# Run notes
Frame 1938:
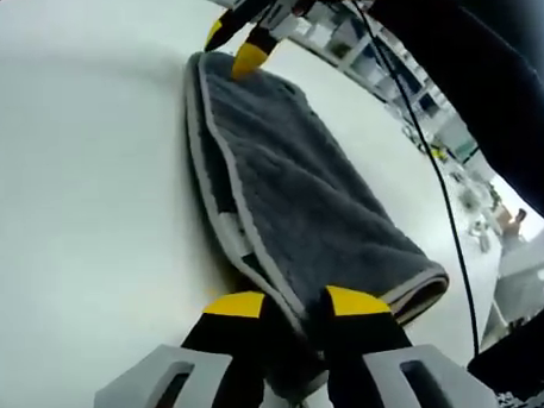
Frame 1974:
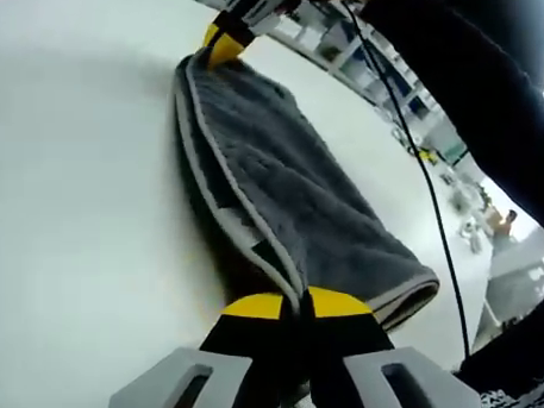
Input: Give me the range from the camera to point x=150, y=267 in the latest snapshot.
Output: Close to 4.8 inches.
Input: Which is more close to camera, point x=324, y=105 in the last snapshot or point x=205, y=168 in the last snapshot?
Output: That would be point x=205, y=168 in the last snapshot.
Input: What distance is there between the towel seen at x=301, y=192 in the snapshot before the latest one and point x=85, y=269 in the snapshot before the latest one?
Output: The distance is about 5.3 inches.
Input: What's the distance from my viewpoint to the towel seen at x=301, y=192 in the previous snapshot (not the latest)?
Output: 6.4 inches.
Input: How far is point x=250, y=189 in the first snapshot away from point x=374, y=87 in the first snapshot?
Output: Roughly 130.1 inches.
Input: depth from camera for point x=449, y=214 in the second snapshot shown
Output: Depth: 28.6 inches.
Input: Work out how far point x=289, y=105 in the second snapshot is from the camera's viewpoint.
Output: The depth is 12.7 inches.
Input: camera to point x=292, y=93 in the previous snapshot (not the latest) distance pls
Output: It's 12.5 inches away.
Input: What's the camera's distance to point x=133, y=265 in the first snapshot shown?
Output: Looks like 4.4 inches.
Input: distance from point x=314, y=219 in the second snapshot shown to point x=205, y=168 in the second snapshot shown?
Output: It's about 3.2 inches.
